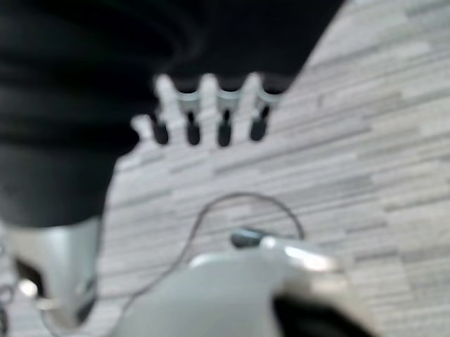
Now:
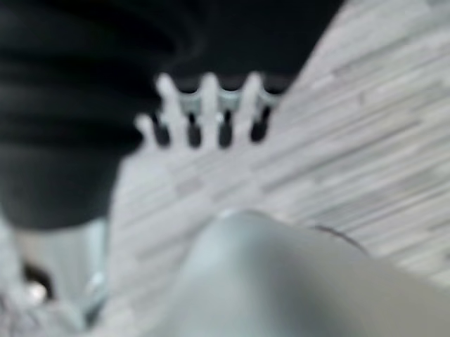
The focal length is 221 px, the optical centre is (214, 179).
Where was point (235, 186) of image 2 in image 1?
[196, 164]
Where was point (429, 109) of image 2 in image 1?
[381, 119]
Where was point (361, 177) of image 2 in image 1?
[303, 173]
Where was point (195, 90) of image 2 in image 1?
on the gripper
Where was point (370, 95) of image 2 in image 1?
[329, 99]
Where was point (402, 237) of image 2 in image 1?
[326, 233]
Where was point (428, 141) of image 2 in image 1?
[371, 149]
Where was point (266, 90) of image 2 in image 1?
on the gripper
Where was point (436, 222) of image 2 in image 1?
[360, 225]
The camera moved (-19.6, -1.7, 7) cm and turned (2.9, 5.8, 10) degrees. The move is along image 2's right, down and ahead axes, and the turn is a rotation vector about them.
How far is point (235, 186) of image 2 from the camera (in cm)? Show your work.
Match in image 1: (196, 164)
Lens distortion: small
With the camera's turn undone = (196, 164) rotated by (-2.9, -5.8, -10) degrees = (172, 180)
Shift in x = 172 - 235 = -63 px
Pixels from centre = 172 - 214 = -42 px
Depth = (focal length * move right - pixels from centre * move ahead) / shift = (221 * (-19.6) - (-42) * 7) / (-63) = (-4331.6 - (-294)) / (-63) = -4037.6 / (-63) = 64.1 cm
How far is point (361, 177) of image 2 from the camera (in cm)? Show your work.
Match in image 1: (303, 173)
Lens distortion: small
With the camera's turn undone = (303, 173) rotated by (-2.9, -5.8, -10) degrees = (277, 171)
Shift in x = 277 - 361 = -84 px
Pixels from centre = 277 - 214 = 63 px
Depth = (focal length * move right - pixels from centre * move ahead) / shift = (221 * (-19.6) - 63 * 7) / (-84) = (-4331.6 - 441) / (-84) = -4772.6 / (-84) = 56.8 cm
